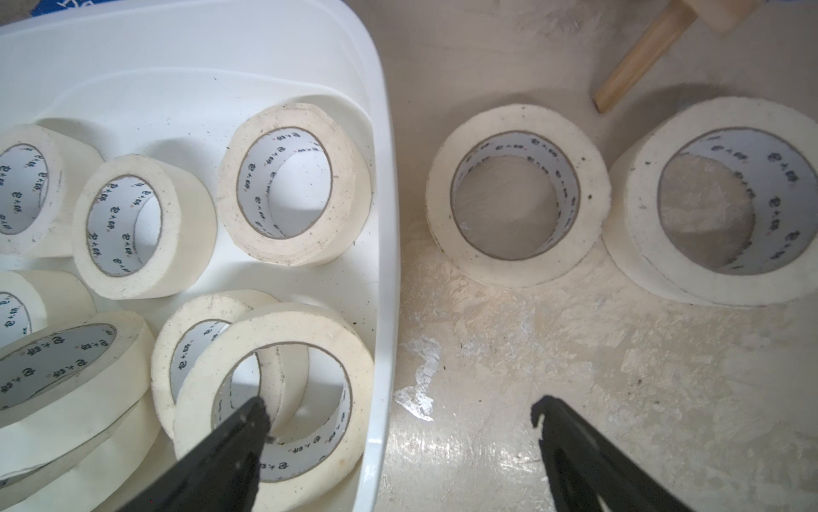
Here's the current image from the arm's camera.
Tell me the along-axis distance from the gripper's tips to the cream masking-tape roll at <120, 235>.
~18.6 centimeters
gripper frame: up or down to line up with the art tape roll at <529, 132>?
Up
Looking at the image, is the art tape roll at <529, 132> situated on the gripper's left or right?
Right
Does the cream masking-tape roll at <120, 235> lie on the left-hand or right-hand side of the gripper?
Left
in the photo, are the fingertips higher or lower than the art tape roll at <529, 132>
Lower
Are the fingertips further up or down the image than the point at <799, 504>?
Up
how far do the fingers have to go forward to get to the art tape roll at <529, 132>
~14.2 centimeters
